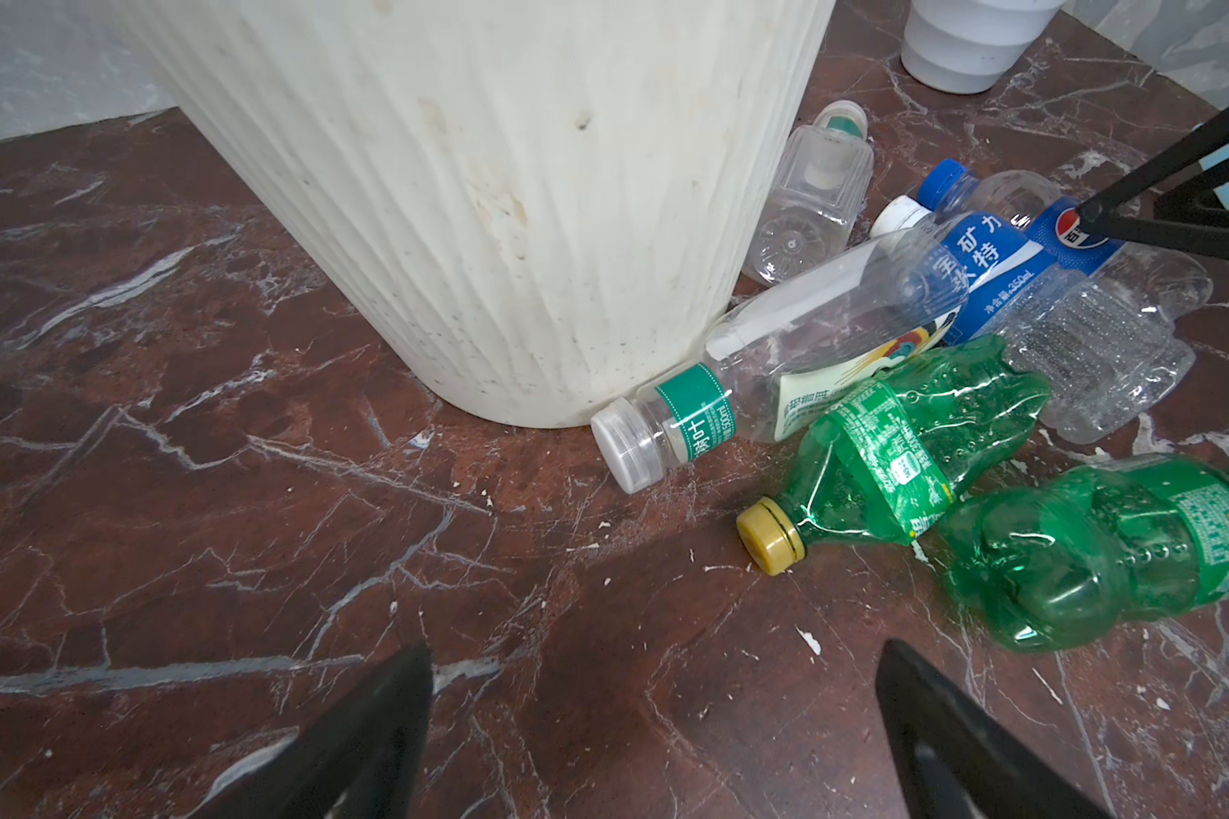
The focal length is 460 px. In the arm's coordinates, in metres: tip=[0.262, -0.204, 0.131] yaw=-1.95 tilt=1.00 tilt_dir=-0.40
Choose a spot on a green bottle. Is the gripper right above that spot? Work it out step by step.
Green bottle: at (939, 419)
Spot straight below the gripper: (636, 688)
Offset right in the image: about 0.143 m
Offset up in the image: about 0.103 m
Image right, in the arm's axes = (cos(yaw), sin(yaw)) = (cos(-1.95), sin(-1.95)) = (-0.370, -0.929)
Image up, in the arm's axes = (-sin(yaw), cos(yaw)) = (0.929, -0.370)
Move = offset right * image right + offset up * image up = 0.143 * (-0.370, -0.929) + 0.103 * (0.929, -0.370) = (0.043, -0.171) m
Goal = tip + move = (0.262, -0.204) + (0.043, -0.171) = (0.305, -0.375) m
Length of the move = sqrt(0.043^2 + (-0.171)^2) = 0.176 m
Lined up (within 0.02 m)? 0.176 >= 0.02, so no
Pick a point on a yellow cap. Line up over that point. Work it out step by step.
Yellow cap: at (767, 533)
Spot straight below the gripper: (636, 688)
Offset right in the image: about 0.057 m
Offset up in the image: about 0.055 m
Image right, in the arm's axes = (cos(yaw), sin(yaw)) = (cos(-1.95), sin(-1.95)) = (-0.370, -0.929)
Image up, in the arm's axes = (-sin(yaw), cos(yaw)) = (0.929, -0.370)
Move = offset right * image right + offset up * image up = 0.057 * (-0.370, -0.929) + 0.055 * (0.929, -0.370) = (0.030, -0.073) m
Goal = tip + move = (0.262, -0.204) + (0.030, -0.073) = (0.292, -0.277) m
Length of the move = sqrt(0.030^2 + (-0.073)^2) = 0.079 m
Lined up already (within 0.02 m)? 0.079 >= 0.02, so no
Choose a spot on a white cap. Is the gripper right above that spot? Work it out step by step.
White cap: at (621, 430)
Spot straight below the gripper: (636, 688)
Offset right in the image: about -0.008 m
Offset up in the image: about 0.091 m
Image right, in the arm's axes = (cos(yaw), sin(yaw)) = (cos(-1.95), sin(-1.95)) = (-0.370, -0.929)
Image up, in the arm's axes = (-sin(yaw), cos(yaw)) = (0.929, -0.370)
Move = offset right * image right + offset up * image up = -0.008 * (-0.370, -0.929) + 0.091 * (0.929, -0.370) = (0.087, -0.026) m
Goal = tip + move = (0.262, -0.204) + (0.087, -0.026) = (0.349, -0.230) m
Length of the move = sqrt(0.087^2 + (-0.026)^2) = 0.091 m
Lined up (within 0.02 m)? 0.091 >= 0.02, so no
